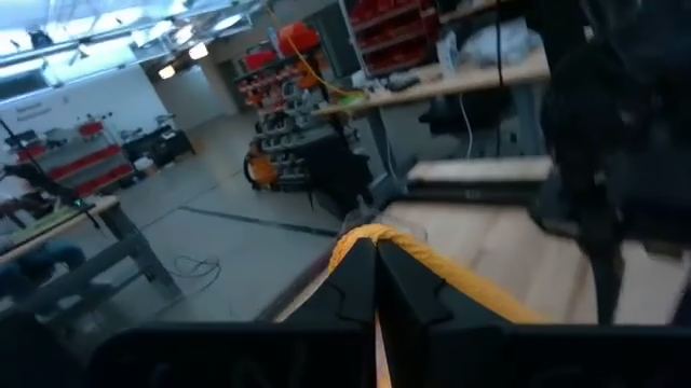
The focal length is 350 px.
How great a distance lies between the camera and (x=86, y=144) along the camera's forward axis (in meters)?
4.367

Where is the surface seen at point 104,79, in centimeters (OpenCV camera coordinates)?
(-321.7, -155.9, 456.3)

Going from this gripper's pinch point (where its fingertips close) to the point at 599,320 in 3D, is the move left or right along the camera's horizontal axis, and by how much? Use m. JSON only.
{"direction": "right", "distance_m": 0.183}

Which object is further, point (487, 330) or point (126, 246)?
point (126, 246)

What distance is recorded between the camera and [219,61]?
509.6 cm

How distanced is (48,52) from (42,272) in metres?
3.431

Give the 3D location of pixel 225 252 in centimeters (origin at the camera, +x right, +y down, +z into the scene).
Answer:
(-102.9, 46.7, 292.4)

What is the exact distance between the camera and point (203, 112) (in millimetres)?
5107

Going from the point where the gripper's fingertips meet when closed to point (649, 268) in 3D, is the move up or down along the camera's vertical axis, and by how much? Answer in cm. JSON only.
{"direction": "down", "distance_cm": 6.5}

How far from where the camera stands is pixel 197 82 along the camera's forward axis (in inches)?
197.80

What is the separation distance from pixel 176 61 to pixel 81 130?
61.65 inches

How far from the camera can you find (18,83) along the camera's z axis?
13.536ft

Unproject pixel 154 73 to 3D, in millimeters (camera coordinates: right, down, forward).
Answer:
(-2732, -1749, 4906)

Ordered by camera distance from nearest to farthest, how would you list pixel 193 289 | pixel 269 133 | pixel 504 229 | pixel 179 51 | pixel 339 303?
pixel 339 303 → pixel 504 229 → pixel 193 289 → pixel 269 133 → pixel 179 51

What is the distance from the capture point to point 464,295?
68 millimetres

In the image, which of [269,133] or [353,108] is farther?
[269,133]

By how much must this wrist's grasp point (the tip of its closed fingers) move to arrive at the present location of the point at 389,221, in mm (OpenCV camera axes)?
(74, 31, 609)

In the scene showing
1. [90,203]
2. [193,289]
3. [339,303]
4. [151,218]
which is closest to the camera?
[339,303]

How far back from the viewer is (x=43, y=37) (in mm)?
4219

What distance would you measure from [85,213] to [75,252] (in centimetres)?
49.9

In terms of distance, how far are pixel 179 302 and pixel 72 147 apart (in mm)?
3167

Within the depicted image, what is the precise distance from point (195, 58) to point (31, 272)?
372.1 cm

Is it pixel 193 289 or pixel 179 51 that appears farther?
pixel 179 51

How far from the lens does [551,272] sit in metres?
0.453

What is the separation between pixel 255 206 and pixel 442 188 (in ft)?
10.211

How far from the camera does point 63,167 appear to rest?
4.194 meters

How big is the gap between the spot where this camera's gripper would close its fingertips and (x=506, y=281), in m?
0.422
